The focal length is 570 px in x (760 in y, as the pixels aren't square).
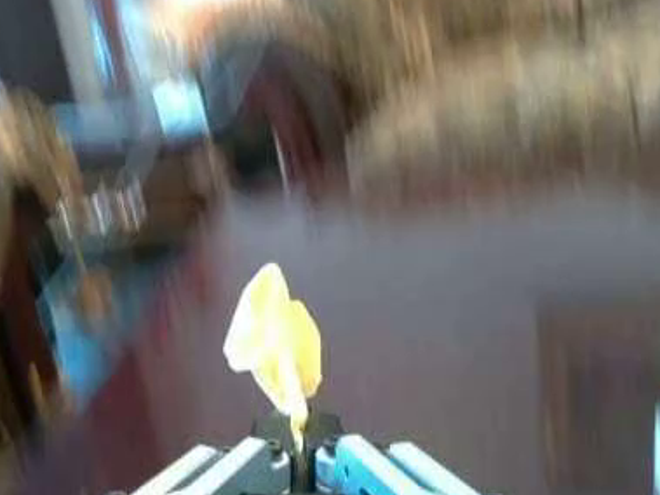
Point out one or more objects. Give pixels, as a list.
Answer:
- yellow scrap [276,339]

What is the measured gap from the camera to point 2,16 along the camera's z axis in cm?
198.1

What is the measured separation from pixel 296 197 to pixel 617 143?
0.616m

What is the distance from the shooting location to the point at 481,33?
157.8 centimetres

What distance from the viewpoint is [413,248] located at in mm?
552

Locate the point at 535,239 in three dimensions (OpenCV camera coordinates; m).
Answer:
(0.174, -0.005, 0.510)

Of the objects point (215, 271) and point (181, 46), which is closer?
point (215, 271)

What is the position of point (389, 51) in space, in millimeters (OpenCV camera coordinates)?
(128, -327, 1283)

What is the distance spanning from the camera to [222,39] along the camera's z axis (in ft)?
3.963

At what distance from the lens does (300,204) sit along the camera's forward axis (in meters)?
0.724

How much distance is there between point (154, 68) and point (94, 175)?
0.983 ft

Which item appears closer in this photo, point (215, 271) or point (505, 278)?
point (505, 278)

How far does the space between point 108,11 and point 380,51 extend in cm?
124.9

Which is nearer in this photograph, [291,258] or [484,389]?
[484,389]

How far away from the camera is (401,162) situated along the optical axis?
1.140 meters

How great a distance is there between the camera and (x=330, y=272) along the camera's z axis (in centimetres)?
54.7

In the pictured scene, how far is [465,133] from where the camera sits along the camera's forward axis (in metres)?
1.103

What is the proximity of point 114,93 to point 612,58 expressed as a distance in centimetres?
163.1
